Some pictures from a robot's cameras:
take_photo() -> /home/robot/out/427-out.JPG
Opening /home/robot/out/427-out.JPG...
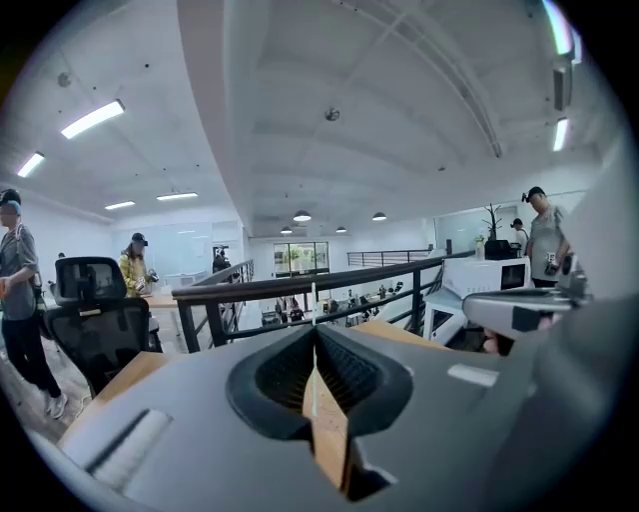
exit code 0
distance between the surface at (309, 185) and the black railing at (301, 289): 499 centimetres
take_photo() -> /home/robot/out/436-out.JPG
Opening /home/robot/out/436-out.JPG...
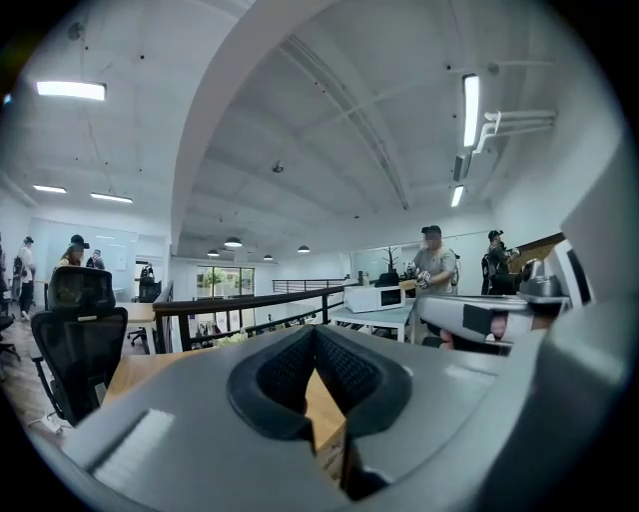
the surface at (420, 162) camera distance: 278 centimetres
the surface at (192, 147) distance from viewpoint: 89 centimetres
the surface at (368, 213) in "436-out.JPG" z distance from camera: 601 centimetres
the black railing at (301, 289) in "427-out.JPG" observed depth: 74 centimetres
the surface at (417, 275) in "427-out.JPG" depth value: 112 centimetres
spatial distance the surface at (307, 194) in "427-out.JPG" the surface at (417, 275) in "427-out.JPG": 531 centimetres
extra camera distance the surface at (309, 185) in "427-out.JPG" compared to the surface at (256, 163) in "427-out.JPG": 142 centimetres
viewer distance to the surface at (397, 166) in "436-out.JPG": 288 centimetres
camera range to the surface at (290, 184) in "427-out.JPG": 485 centimetres
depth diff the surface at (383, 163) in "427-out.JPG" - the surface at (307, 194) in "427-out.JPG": -170 centimetres
